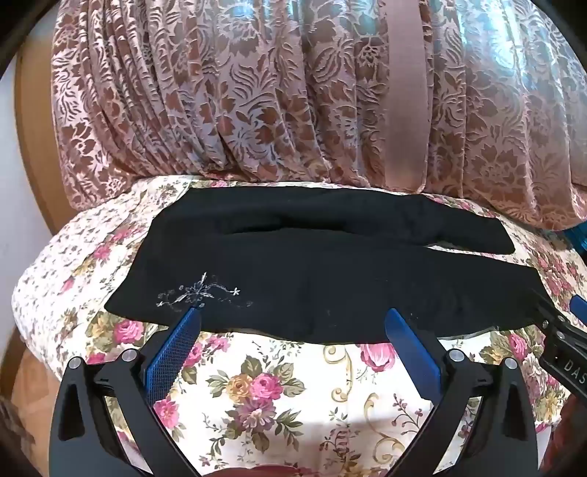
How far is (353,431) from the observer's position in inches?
6.45

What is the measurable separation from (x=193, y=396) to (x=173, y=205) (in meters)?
0.428

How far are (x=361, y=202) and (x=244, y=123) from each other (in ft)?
1.081

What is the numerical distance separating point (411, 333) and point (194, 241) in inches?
14.84

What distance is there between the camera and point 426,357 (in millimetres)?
68

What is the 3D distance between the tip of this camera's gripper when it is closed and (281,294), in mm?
171

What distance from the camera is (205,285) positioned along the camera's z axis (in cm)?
31.2

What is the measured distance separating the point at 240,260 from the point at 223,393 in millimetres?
202

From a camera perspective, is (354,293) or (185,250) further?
(185,250)

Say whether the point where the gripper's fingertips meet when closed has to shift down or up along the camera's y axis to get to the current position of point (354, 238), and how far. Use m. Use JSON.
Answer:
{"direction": "up", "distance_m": 0.047}

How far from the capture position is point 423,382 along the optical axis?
64mm

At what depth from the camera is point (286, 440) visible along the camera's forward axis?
0.163 meters

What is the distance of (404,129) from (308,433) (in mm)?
569

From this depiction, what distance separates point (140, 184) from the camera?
0.588m

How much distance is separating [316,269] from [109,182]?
0.729 meters

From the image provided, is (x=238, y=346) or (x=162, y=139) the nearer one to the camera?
(x=238, y=346)

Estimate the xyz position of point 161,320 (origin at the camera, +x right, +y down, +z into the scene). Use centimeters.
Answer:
(-18.3, 10.4, 26.3)

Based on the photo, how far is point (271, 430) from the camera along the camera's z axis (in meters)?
0.170

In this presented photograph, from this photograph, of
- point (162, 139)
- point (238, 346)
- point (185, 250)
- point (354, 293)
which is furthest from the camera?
point (162, 139)

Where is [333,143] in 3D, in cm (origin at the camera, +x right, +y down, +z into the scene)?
(9.6, -24.9, 50.6)

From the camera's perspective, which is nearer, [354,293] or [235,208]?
[354,293]

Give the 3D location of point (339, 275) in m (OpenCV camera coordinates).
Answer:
(0.066, 0.042, 0.320)

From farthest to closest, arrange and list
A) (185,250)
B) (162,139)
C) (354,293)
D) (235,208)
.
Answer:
1. (162,139)
2. (235,208)
3. (185,250)
4. (354,293)

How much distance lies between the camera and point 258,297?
29.4 cm

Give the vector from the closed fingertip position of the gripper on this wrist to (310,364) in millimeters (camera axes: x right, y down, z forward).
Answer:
(19, 97, 96)

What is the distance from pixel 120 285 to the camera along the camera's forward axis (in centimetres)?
30.3

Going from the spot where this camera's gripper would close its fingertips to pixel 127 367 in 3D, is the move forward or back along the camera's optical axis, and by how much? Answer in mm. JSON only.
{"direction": "back", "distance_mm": 75}
